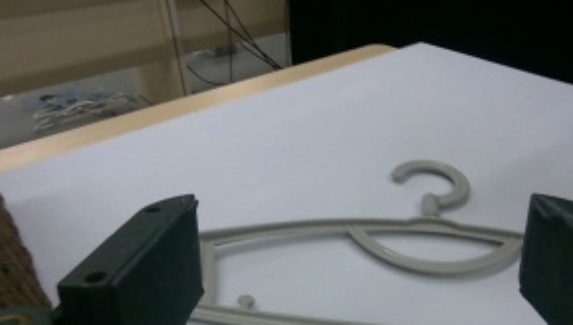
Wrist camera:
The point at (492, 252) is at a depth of 27.5 centimeters.
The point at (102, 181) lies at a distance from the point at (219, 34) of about 147.2 centimeters.
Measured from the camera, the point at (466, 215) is 31.8 centimeters away.
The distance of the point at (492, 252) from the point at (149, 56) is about 159.9 centimeters.
